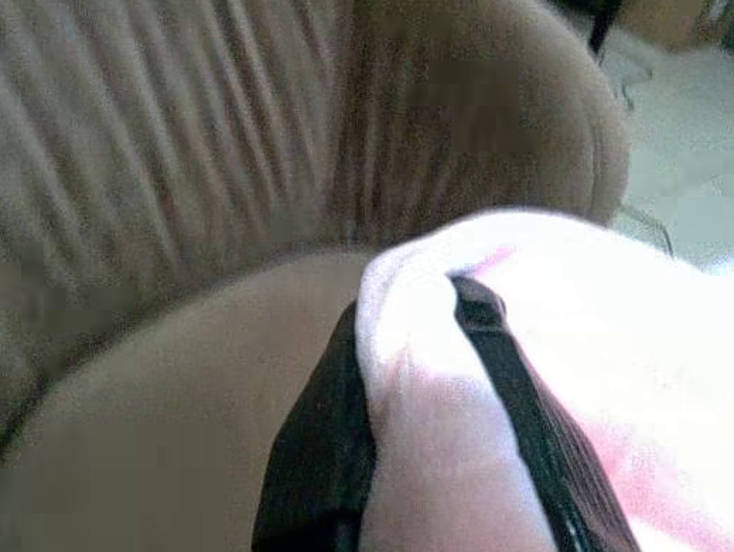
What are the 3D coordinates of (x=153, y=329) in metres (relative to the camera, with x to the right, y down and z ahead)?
(-0.204, 0.051, 0.548)

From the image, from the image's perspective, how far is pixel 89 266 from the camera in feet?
1.558

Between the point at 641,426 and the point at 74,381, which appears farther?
the point at 74,381

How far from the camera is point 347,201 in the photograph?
0.645 metres

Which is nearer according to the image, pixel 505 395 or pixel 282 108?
pixel 505 395

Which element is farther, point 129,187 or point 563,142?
point 563,142

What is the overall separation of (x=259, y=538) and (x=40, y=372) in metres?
0.486

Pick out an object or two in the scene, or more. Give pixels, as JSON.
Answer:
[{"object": "pink fabric", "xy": [642, 391]}]

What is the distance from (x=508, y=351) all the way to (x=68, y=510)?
18.12 inches

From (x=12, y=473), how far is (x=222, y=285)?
9.77 inches

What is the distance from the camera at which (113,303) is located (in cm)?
50.6

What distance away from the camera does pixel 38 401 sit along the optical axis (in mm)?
483

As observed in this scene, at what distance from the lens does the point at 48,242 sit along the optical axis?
0.444 m

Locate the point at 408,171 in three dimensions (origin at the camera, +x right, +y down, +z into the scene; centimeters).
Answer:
(4.4, -11.2, 61.9)

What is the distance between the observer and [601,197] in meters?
0.600

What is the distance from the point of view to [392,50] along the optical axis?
56.4 centimetres

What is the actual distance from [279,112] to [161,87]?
0.378 feet

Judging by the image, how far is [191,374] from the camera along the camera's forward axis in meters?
0.521
